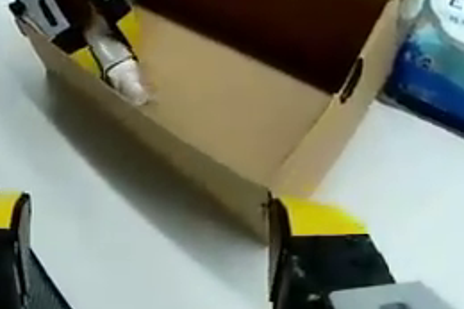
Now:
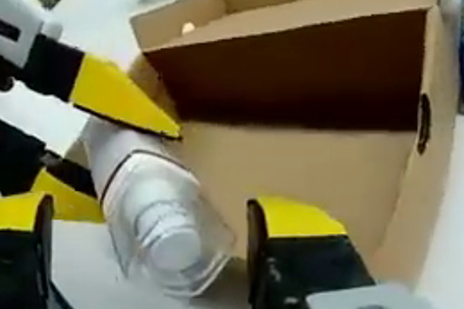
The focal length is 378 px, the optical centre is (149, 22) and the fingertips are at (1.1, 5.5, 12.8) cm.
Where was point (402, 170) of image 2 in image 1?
[316, 119]
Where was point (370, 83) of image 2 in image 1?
[313, 35]
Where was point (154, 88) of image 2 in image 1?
out of view
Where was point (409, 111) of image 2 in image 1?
[339, 71]
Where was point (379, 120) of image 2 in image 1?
[305, 72]
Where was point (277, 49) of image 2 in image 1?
out of view
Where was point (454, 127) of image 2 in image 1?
[368, 107]
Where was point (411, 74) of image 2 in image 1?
[351, 45]
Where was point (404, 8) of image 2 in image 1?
out of view
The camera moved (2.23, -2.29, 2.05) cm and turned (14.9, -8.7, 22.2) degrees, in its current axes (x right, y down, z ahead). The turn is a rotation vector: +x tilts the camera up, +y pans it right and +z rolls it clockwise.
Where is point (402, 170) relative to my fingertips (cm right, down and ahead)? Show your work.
Same point in image 1: (316, 119)
Lens distortion: too large to triangulate
Estimated depth ≈ 19.0 cm
Right of the camera ≈ 16.4 cm
Down from the camera ≈ 9.5 cm
From the fingertips = (right, down, depth) − fingertips = (16.4, 9.5, 19.0) − (1.1, 5.5, 12.8) = (15.3, 4.0, 6.2) cm
Is that point where the fingertips would close? no
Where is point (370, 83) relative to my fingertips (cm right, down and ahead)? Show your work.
Same point in image 1: (313, 35)
Lens distortion: too large to triangulate
Estimated depth ≈ 22.8 cm
Right of the camera ≈ 15.4 cm
Down from the camera ≈ 4.2 cm
From the fingertips = (right, down, depth) − fingertips = (15.4, 4.2, 22.8) − (1.1, 5.5, 12.8) = (14.3, -1.3, 10.0) cm
Is that point where the fingertips would close? no
